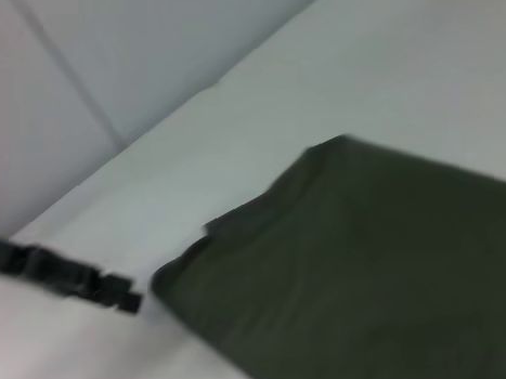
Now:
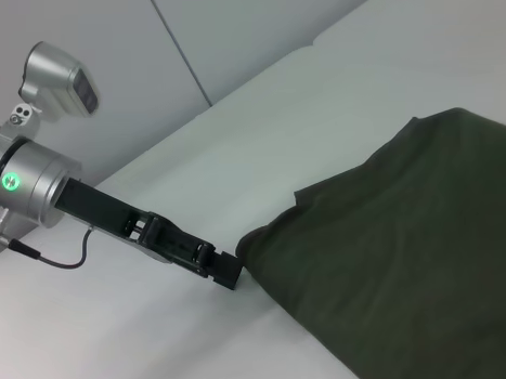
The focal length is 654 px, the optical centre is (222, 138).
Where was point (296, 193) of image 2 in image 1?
[205, 225]
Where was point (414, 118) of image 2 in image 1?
[307, 147]
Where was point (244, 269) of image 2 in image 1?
[154, 300]
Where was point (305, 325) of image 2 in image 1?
[215, 349]
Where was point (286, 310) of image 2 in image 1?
[198, 337]
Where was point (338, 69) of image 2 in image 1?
[241, 106]
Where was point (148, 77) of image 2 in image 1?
[58, 124]
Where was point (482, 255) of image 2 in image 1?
[370, 265]
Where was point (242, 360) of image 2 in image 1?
out of view
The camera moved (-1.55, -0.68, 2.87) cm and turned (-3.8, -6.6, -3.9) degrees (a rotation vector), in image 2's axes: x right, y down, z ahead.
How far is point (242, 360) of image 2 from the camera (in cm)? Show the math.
In image 1: out of view, so can't triangulate
Depth ≈ 45.8 cm
